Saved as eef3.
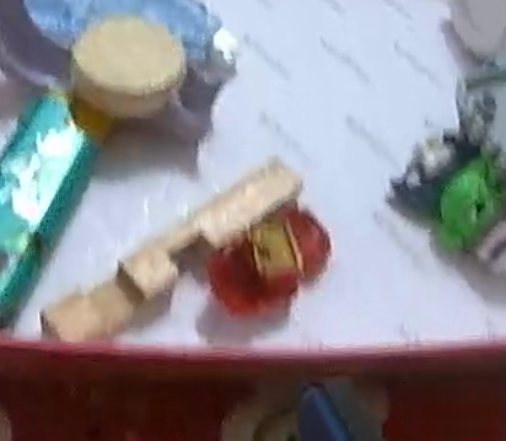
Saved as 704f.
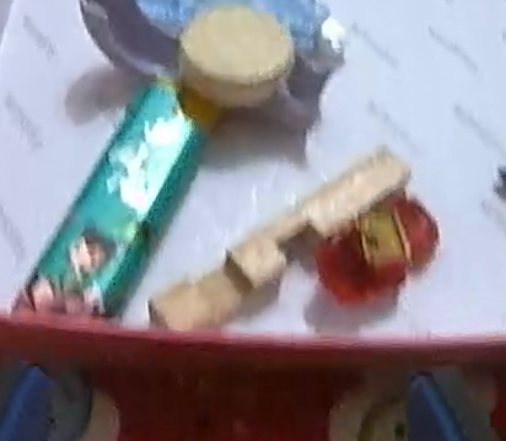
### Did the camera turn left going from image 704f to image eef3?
no

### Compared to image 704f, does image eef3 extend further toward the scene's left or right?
right

